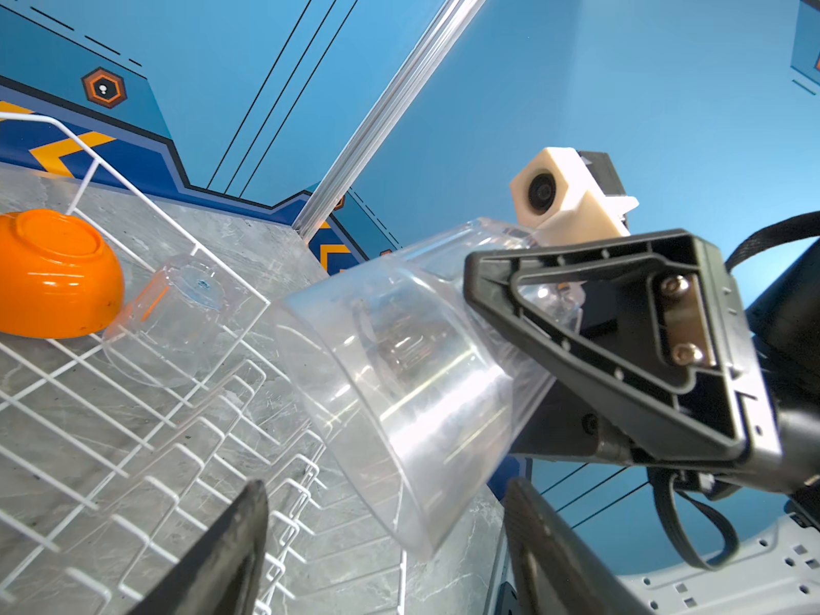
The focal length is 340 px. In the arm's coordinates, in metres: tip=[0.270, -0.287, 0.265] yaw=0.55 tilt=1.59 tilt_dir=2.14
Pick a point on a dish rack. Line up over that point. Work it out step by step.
Dish rack: at (75, 470)
Where the gripper would land: (386, 500)
Error right in the picture ≈ -0.090 m
Error up in the picture ≈ 0.120 m
Picture right, in the arm's axes = (cos(yaw), sin(yaw)) = (cos(0.55), sin(0.55)) = (0.853, 0.523)
Picture up, in the arm's axes = (-sin(yaw), cos(yaw)) = (-0.523, 0.853)
Move = error right × picture right + error up × picture up = -0.090 × (0.853, 0.523) + 0.120 × (-0.523, 0.853) = (-0.140, 0.055) m
New position = tip + move = (0.270, -0.287) + (-0.140, 0.055) = (0.130, -0.232) m
Distance to move = √((-0.140)² + 0.055²) = 0.150 m
Lined up to begin with (within 0.02 m)? 0.150 ≥ 0.02, so no
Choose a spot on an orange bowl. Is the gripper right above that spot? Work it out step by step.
Orange bowl: at (27, 274)
Where the gripper would land: (386, 500)
Error right in the picture ≈ -0.198 m
Error up in the picture ≈ 0.180 m
Picture right, in the arm's axes = (cos(yaw), sin(yaw)) = (cos(0.55), sin(0.55)) = (0.853, 0.523)
Picture up, in the arm's axes = (-sin(yaw), cos(yaw)) = (-0.523, 0.853)
Move = error right × picture right + error up × picture up = -0.198 × (0.853, 0.523) + 0.180 × (-0.523, 0.853) = (-0.263, 0.050) m
New position = tip + move = (0.270, -0.287) + (-0.263, 0.050) = (0.007, -0.237) m
Distance to move = √((-0.263)² + 0.050²) = 0.268 m
Lined up (within 0.02 m)? 0.268 ≥ 0.02, so no
